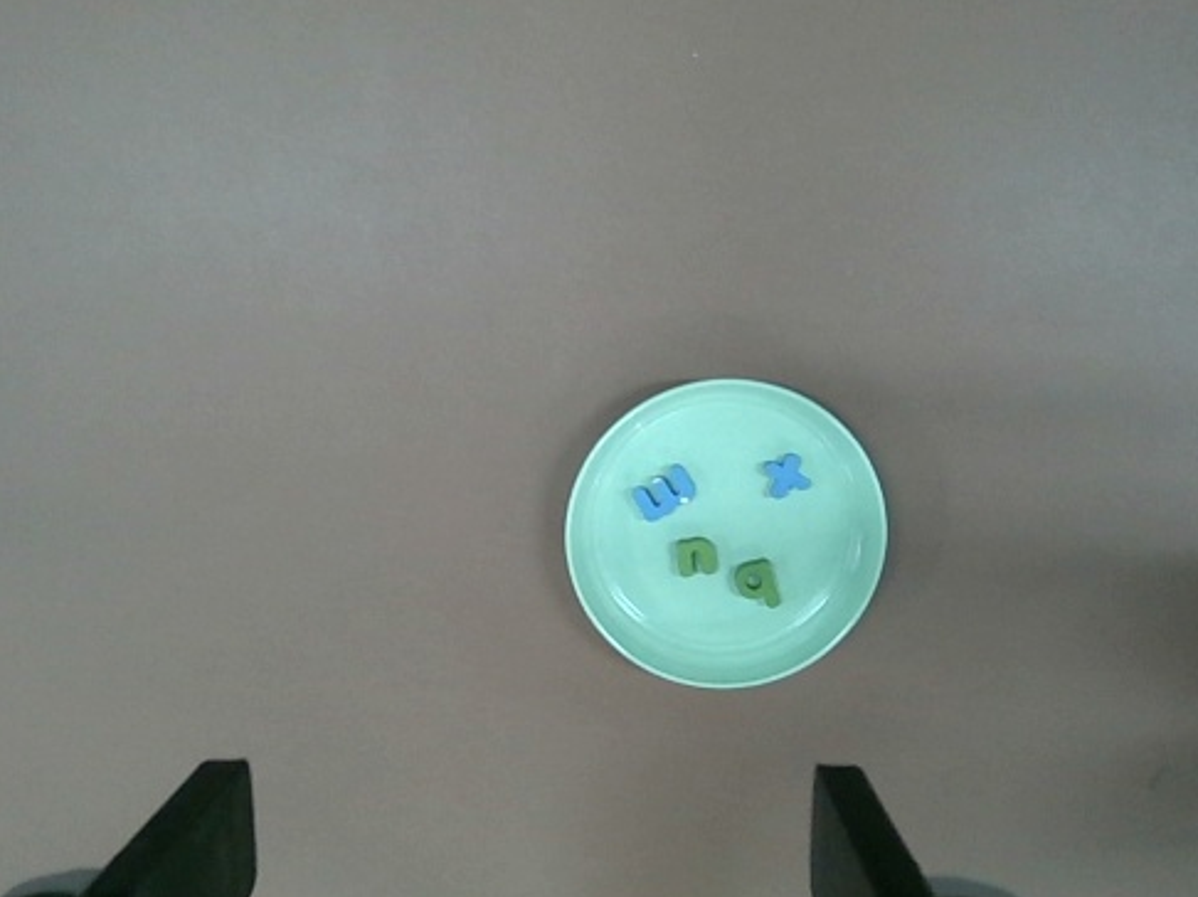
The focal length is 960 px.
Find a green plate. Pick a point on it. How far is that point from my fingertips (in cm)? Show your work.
Where the fingertips would meet: at (532, 820), depth ~ 16.4 cm
Green plate: at (723, 535), depth ~ 61.9 cm
Forward = object depth - fingertip depth = 61.9 - 16.4 = 45.5 cm
Right of the fingertips ~ 9.5 cm
Down from the fingertips ~ -1.3 cm
Distance = sqrt(forward**2 + right**2 + down**2) = sqrt(45.5**2 + 9.5**2 + (-1.3)**2) = 46.5 cm
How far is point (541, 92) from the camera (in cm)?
57.3
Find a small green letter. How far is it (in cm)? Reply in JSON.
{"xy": [757, 577], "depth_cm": 61.8}
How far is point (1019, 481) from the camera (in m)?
0.61
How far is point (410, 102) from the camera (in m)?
0.57
